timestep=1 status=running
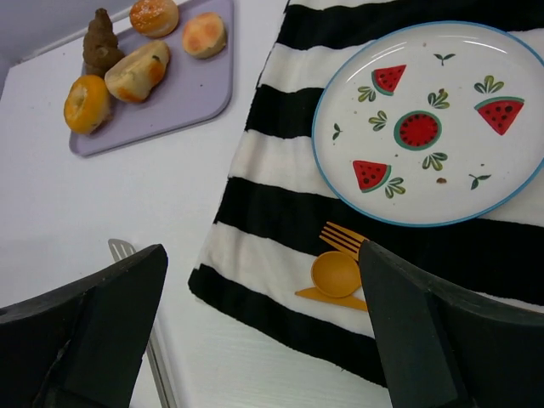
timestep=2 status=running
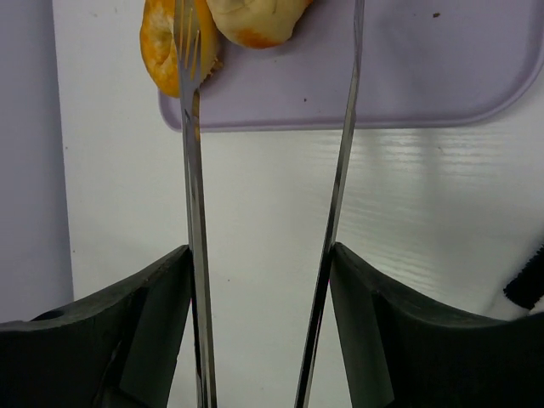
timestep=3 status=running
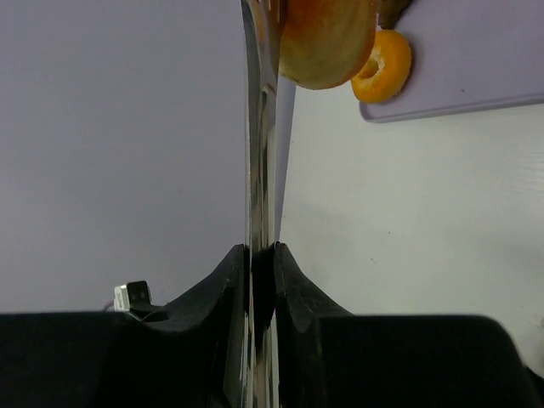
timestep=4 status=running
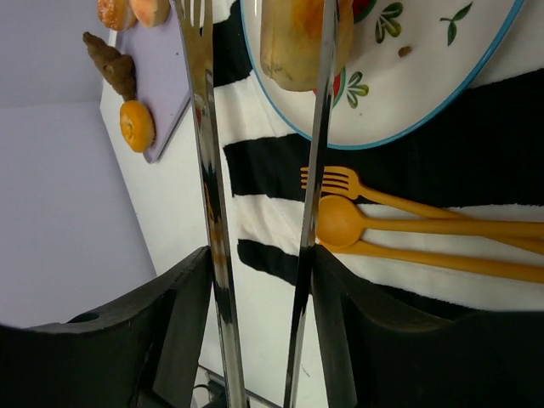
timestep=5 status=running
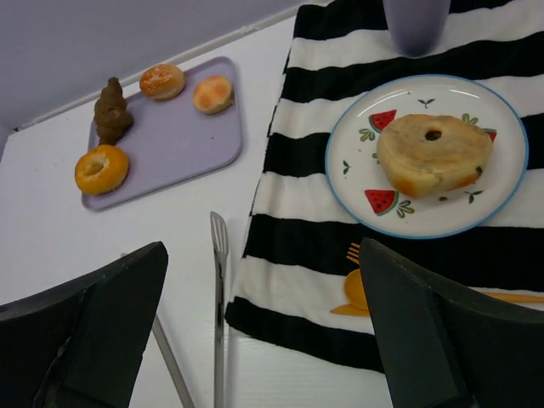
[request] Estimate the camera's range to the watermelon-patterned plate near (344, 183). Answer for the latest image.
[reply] 391 mm.
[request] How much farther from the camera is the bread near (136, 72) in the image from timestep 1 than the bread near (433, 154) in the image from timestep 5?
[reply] 128 mm.
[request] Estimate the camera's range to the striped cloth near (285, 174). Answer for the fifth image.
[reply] 426 mm.
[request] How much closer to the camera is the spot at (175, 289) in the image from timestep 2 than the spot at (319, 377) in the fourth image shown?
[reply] 247 mm.
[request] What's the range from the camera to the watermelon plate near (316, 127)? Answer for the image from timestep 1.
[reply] 346 mm.
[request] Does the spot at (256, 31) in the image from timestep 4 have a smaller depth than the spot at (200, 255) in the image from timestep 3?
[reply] Yes.
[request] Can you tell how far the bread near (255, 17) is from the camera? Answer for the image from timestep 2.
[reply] 194 mm.
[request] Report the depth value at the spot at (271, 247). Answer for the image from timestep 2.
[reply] 278 mm.
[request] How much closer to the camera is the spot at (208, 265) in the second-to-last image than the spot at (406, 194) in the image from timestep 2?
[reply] 71 mm.
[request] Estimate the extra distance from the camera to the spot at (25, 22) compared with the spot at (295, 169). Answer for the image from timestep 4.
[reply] 284 mm.
